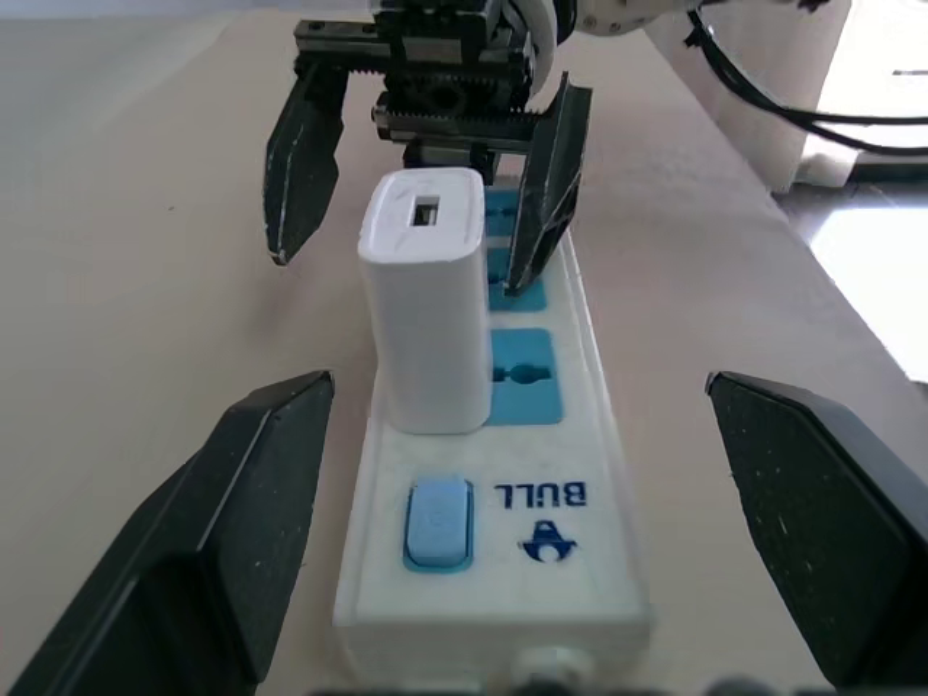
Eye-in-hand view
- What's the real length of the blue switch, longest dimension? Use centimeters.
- 2.0 centimeters.
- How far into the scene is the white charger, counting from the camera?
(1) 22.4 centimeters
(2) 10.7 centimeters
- 2
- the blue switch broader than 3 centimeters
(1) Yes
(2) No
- 2
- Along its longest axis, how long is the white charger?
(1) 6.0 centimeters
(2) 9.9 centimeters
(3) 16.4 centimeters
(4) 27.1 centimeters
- 1
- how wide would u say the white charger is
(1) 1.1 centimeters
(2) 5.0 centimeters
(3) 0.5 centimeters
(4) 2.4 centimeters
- 4
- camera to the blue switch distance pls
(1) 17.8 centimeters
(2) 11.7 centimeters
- 2
